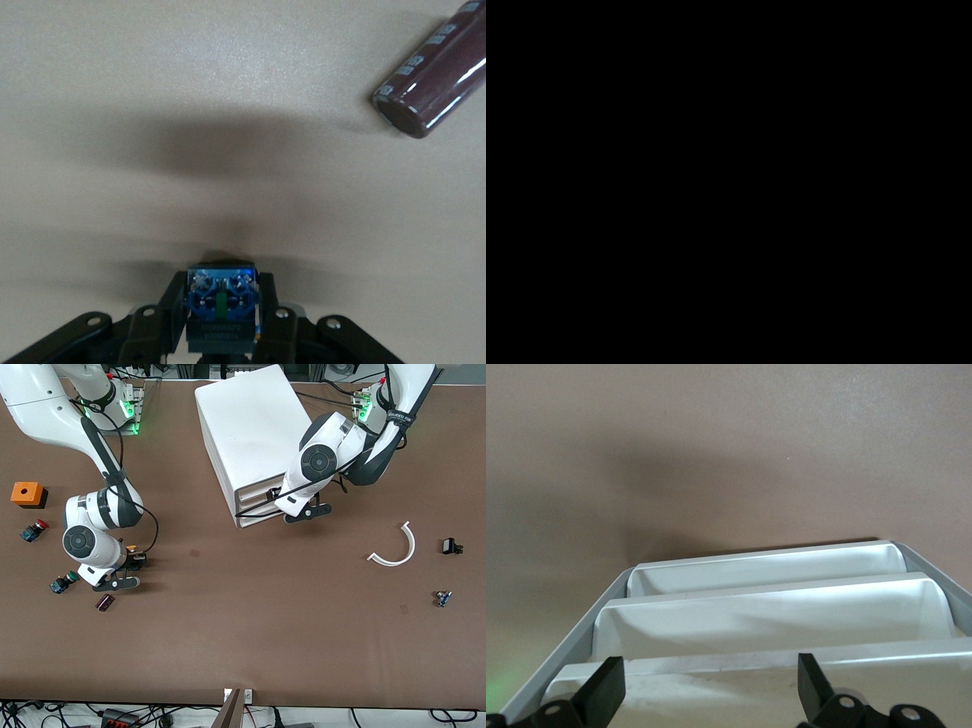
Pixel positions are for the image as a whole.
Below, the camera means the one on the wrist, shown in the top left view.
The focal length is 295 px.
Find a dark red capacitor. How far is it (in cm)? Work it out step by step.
Location: (432, 84)
Edges: (421, 44), (468, 96)
Apparent span = √((468 - 421)² + (96 - 44)²) = 70 px
Physical span ≈ 2.9 cm
Depth = focal length × physical span / apparent span = 295 × 2.9 / 70 = 12.2 cm
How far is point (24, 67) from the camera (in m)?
0.142
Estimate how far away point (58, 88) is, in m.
0.144
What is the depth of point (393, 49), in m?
0.139
